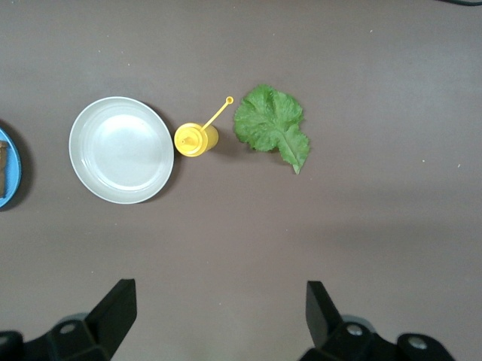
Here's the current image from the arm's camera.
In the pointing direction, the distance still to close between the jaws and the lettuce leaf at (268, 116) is 37.4 centimeters.
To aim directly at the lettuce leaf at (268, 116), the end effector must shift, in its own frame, up.
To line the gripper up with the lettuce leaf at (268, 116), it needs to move 6.0 centimeters right.
